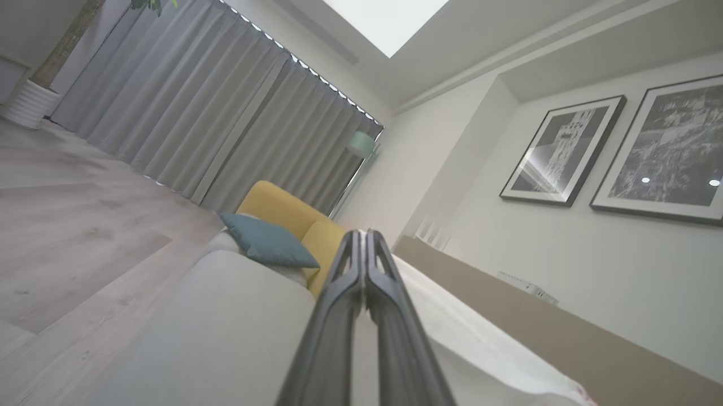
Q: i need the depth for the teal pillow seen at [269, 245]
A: 1.5 m
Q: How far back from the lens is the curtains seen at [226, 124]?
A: 3.1 m
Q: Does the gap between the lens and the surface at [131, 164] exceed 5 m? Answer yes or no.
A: no
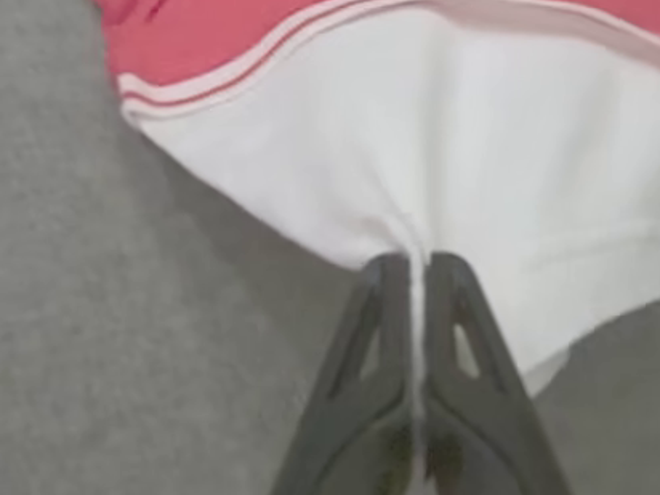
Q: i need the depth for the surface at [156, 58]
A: 0.2 m
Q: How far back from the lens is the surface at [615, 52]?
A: 0.2 m
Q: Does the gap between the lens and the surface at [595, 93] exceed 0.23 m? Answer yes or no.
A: no
